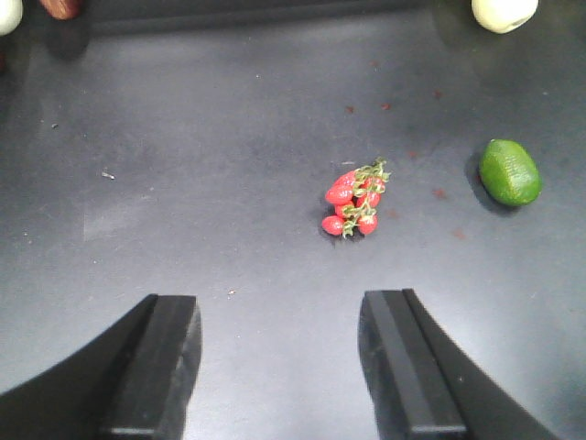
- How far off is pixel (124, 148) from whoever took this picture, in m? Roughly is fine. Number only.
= 0.53
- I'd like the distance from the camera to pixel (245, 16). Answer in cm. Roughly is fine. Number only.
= 65
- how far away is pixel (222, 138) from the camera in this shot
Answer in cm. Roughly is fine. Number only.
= 54
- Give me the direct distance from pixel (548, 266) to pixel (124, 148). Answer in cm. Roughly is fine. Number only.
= 48
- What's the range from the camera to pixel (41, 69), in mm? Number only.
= 588
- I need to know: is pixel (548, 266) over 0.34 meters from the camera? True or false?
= True.
